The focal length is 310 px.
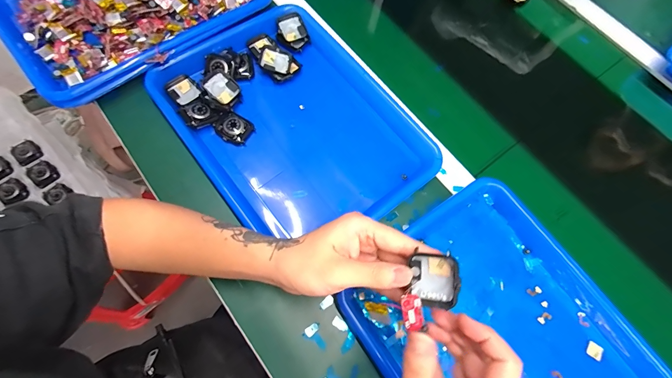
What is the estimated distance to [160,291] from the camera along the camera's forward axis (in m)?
0.84

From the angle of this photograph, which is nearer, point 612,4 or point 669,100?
point 669,100

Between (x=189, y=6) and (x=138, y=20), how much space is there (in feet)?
0.23

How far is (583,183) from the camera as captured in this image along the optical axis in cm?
153.9

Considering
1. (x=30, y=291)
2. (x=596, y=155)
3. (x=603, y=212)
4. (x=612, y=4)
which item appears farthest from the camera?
(x=603, y=212)

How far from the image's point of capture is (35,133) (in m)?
0.53

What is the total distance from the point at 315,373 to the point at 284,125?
300 millimetres

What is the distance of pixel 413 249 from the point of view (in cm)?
24.4

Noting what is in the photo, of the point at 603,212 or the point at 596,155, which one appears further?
the point at 603,212

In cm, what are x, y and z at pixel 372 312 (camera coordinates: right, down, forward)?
(3.1, 10.5, 26.3)

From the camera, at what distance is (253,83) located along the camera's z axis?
1.419 ft

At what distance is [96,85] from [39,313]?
0.842 feet

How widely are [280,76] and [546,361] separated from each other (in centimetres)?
46.7

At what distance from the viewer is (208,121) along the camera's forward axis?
1.294 ft

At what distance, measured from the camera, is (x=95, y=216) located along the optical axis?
29.9 cm

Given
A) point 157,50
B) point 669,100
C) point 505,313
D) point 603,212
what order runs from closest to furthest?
point 505,313
point 157,50
point 669,100
point 603,212

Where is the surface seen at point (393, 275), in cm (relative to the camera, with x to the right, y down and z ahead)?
(4.4, 6.7, 24.1)

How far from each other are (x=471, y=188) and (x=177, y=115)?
14.74 inches

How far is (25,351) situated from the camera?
0.27m

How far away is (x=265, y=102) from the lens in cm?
42.3

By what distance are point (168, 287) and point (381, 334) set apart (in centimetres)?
74.2

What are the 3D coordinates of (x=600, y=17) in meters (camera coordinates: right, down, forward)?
(0.455, -0.295, 0.554)
